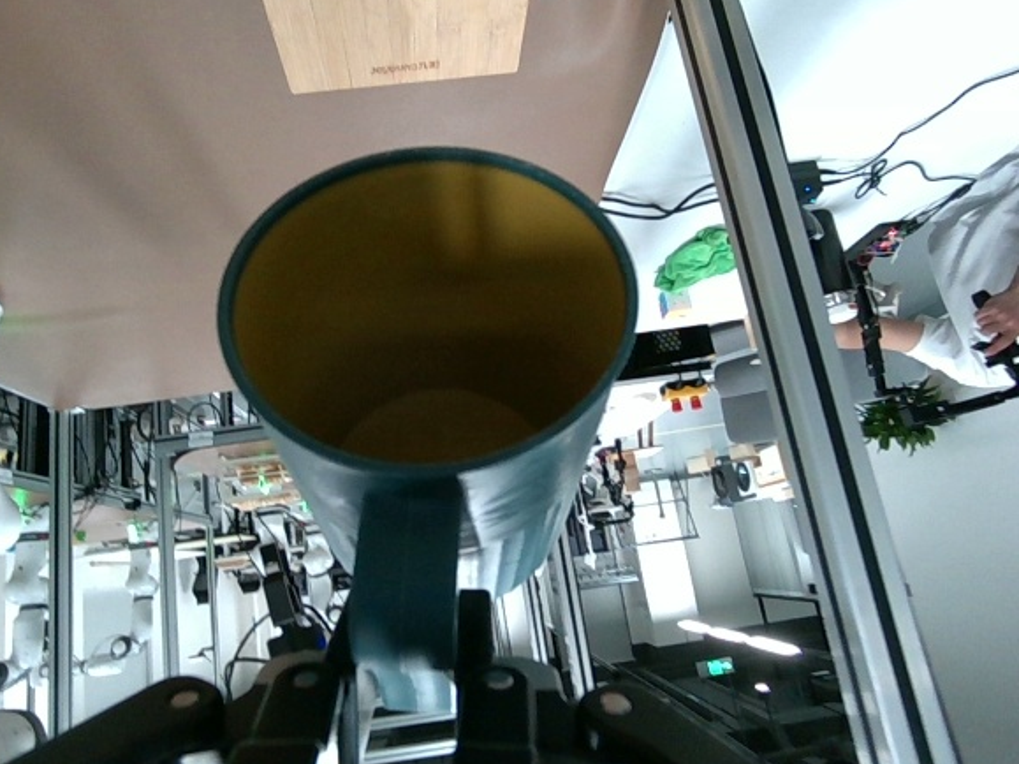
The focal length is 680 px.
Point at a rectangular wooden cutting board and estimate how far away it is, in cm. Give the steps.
Position in the image: (347, 32)
Opposite edges: (271, 28), (523, 28)
Size in pixels = 523 − 271 = 252 px
Physical size ≈ 24.0 cm
Depth = focal length × physical size ÷ size in pixels = 680 × 24.0 ÷ 252 = 64.8 cm
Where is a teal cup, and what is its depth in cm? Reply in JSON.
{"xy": [426, 314], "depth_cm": 18.6}
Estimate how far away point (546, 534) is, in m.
0.160
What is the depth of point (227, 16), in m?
0.613
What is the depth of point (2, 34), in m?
0.599
